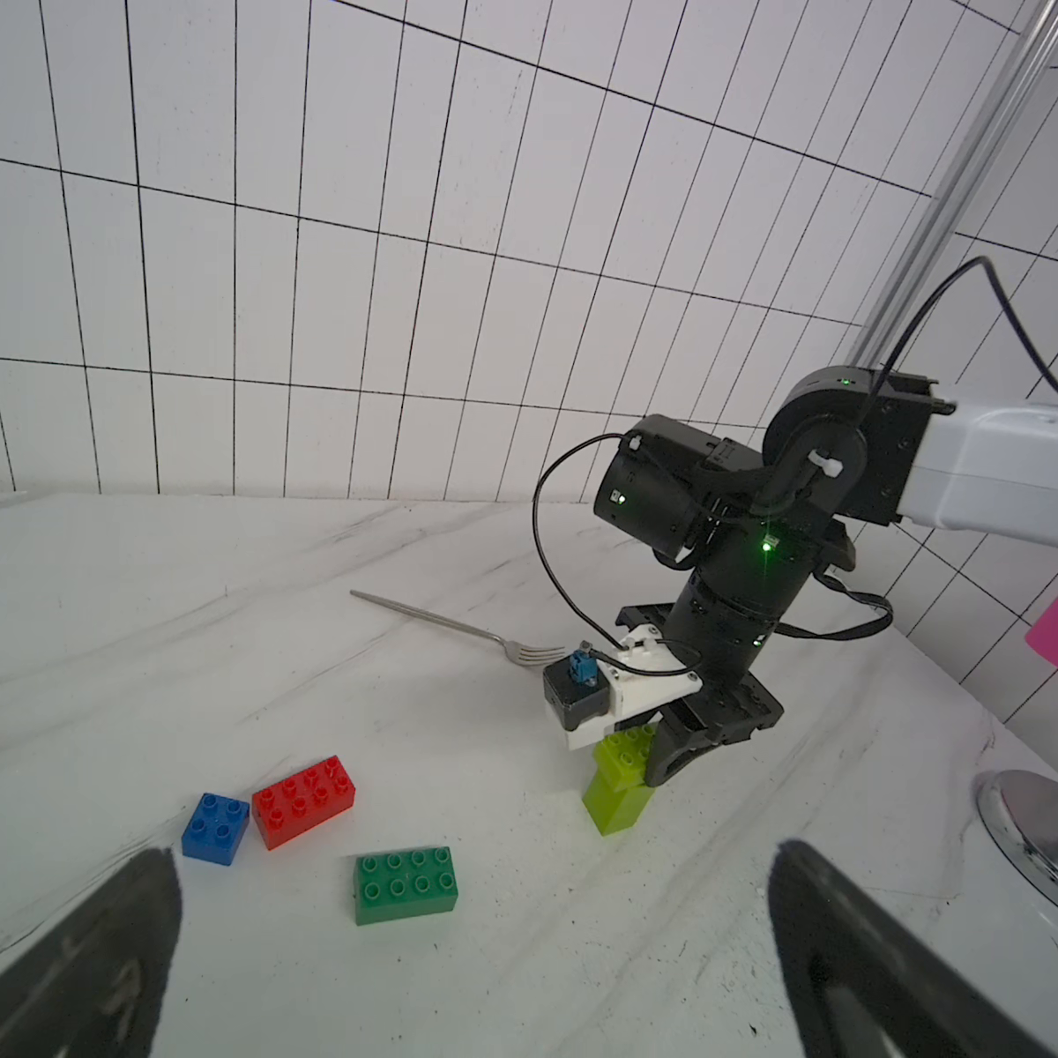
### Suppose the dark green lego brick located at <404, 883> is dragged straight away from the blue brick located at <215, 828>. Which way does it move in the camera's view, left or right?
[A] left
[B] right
B

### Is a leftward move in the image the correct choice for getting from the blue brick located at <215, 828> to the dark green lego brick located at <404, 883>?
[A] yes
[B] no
B

